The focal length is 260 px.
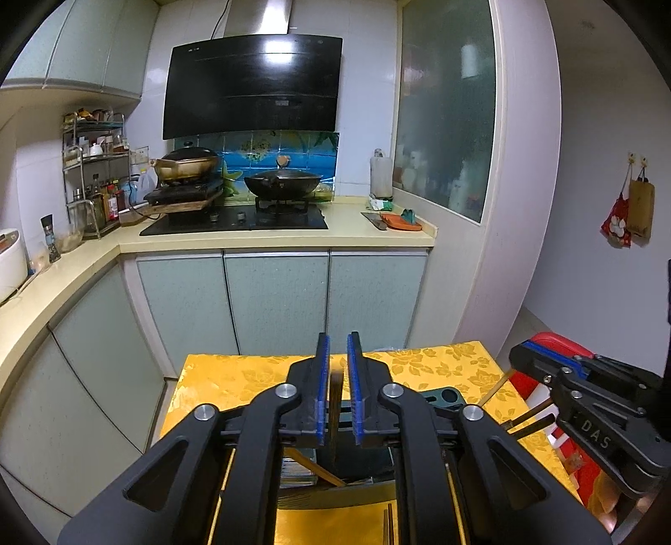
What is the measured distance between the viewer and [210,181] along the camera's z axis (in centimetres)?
93.9

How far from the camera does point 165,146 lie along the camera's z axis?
3.364ft

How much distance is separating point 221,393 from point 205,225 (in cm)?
67.8

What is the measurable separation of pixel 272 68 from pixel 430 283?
3.870 feet

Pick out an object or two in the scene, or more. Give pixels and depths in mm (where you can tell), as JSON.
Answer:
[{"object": "dark chopstick", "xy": [336, 403]}, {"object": "dark grey utensil holder", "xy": [336, 461]}, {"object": "yellow floral cloth", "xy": [235, 377], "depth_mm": 428}]

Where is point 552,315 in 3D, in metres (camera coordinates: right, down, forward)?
(1.800, 0.308, 1.562)

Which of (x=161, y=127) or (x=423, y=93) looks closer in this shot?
(x=423, y=93)

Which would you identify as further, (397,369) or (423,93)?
(423,93)

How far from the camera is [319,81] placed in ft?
3.068

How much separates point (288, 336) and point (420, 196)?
807mm

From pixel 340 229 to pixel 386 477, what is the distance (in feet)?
2.708

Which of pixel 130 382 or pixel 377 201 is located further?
pixel 377 201

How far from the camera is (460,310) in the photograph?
0.768m

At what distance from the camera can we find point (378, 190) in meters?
1.268

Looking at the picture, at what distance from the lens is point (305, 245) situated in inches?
33.44

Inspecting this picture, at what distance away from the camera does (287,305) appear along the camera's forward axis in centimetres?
94.6

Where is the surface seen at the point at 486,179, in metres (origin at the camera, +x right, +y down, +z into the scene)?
(0.435, -0.285, 0.612)

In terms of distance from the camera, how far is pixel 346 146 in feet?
4.026
